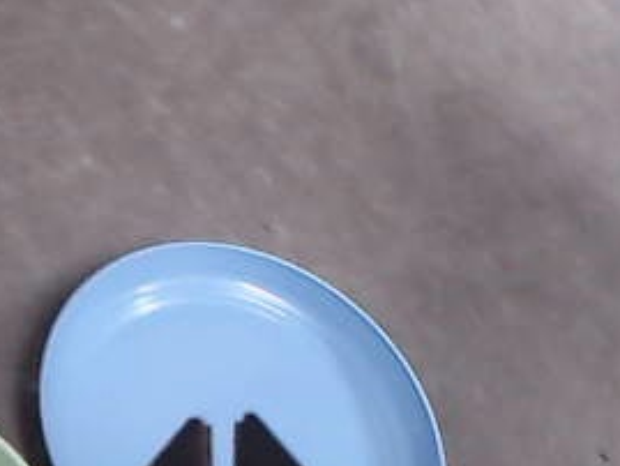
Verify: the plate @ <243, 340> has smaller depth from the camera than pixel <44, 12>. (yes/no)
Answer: yes
